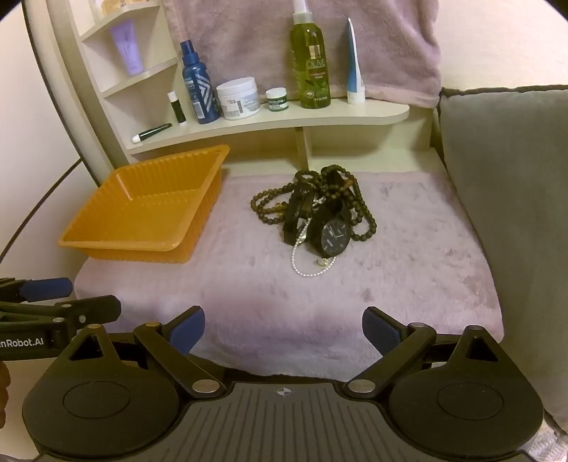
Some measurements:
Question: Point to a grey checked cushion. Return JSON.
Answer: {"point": null}

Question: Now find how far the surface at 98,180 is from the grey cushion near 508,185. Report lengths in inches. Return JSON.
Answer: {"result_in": 32.0}

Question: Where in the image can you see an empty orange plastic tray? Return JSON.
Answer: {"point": [89, 245]}

